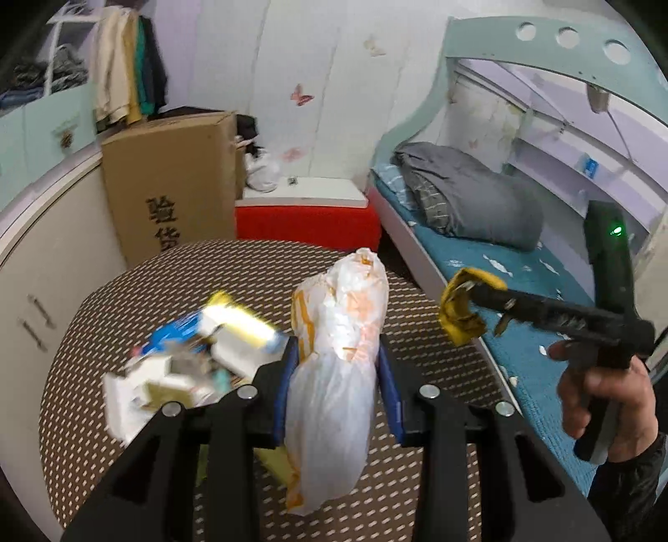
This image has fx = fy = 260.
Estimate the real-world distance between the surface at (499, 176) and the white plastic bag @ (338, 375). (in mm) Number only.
1608
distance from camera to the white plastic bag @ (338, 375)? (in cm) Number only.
8.6
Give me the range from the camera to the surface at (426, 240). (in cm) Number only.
107.0
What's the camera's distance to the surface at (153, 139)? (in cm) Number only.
52.6
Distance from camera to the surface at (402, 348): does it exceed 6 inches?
Yes
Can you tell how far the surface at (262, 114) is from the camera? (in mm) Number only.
1146
